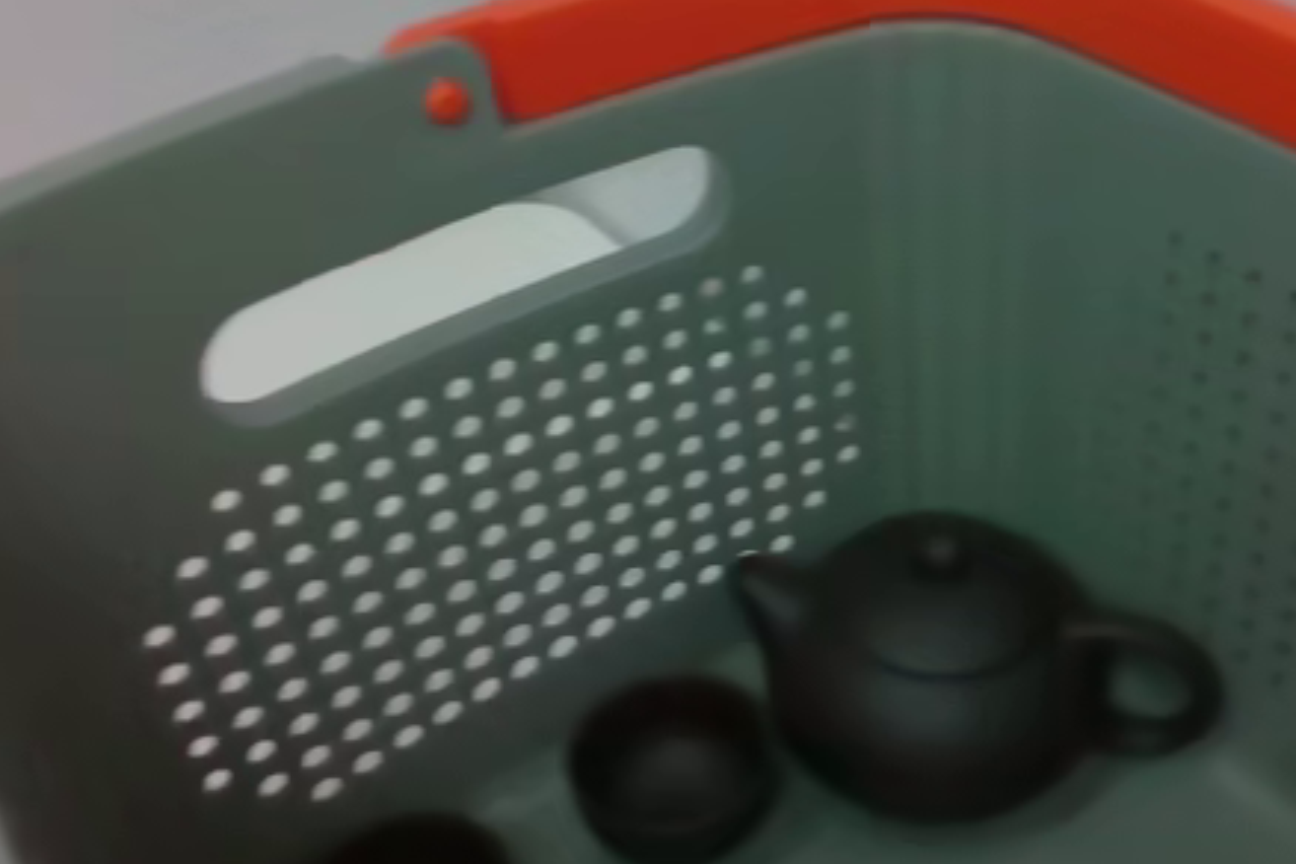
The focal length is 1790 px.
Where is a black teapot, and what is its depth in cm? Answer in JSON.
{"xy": [939, 667], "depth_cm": 40.9}
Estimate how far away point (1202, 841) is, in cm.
41.7
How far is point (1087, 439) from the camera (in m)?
0.436
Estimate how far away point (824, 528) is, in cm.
46.4
